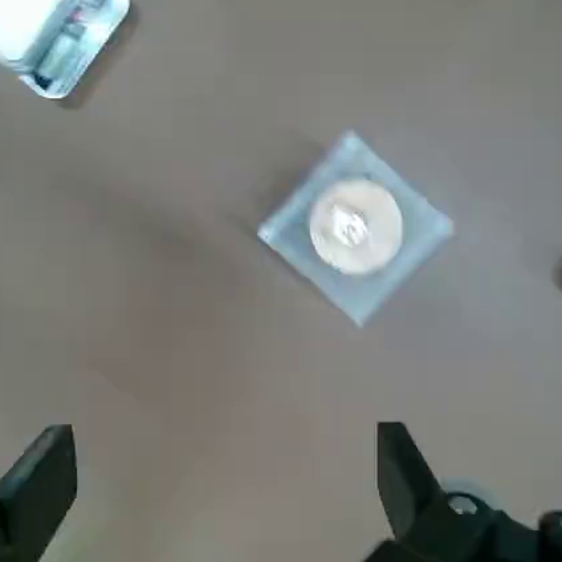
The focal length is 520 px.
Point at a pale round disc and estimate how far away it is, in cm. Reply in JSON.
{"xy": [355, 218], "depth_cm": 45.8}
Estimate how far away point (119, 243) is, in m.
0.610
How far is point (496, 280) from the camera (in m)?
0.577
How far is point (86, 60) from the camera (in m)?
0.579
